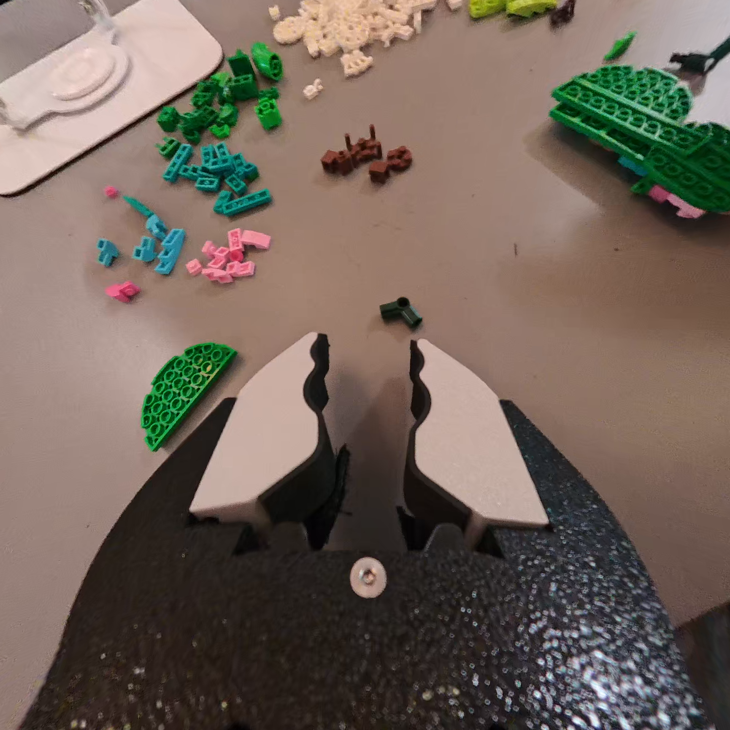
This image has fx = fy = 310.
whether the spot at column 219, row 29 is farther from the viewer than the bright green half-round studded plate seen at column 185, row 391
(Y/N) Y
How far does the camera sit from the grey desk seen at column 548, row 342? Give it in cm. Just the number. 15
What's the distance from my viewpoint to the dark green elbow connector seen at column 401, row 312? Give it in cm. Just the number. 16
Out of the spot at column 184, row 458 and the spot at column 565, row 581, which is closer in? spot at column 565, row 581
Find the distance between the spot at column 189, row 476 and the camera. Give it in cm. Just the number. 7
